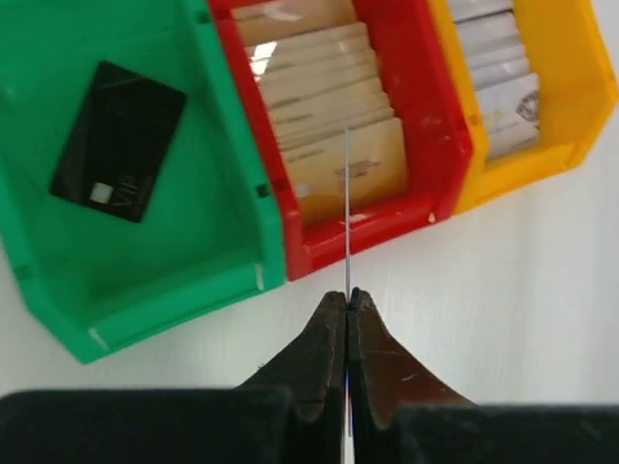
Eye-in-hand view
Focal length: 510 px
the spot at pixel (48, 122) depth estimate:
30.2 cm.
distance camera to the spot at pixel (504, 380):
38.2 cm.
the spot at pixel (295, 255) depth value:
28.9 cm.
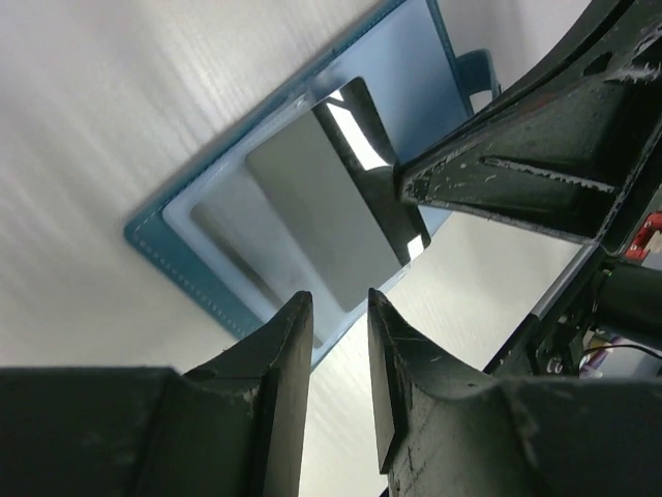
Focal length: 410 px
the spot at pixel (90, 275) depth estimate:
12.5 cm.
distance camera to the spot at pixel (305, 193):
15.5 cm.
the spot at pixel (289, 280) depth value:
16.2 cm.
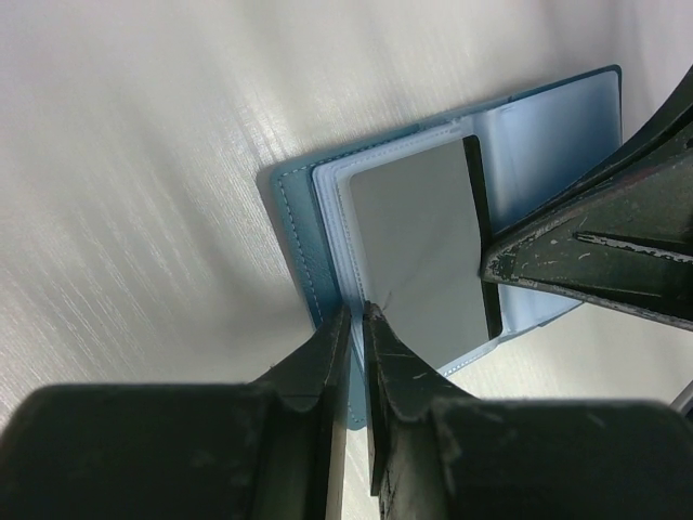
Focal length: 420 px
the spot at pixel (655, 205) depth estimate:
13.8 cm.
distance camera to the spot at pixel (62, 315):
11.3 cm.
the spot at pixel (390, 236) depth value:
14.7 cm.
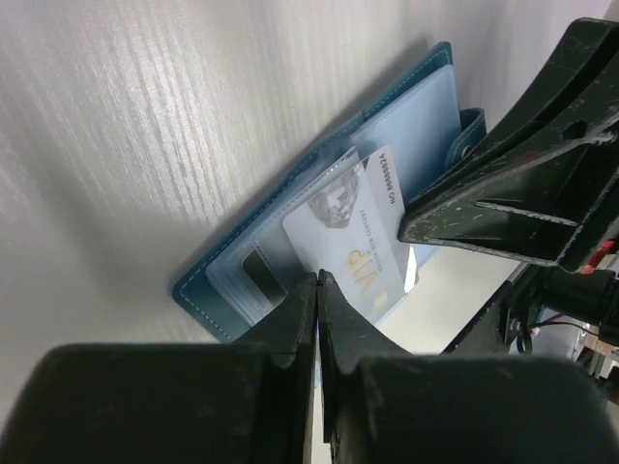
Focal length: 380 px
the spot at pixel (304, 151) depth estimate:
14.4 cm.
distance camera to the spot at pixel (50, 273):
9.8 cm.
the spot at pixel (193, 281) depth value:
12.3 cm.
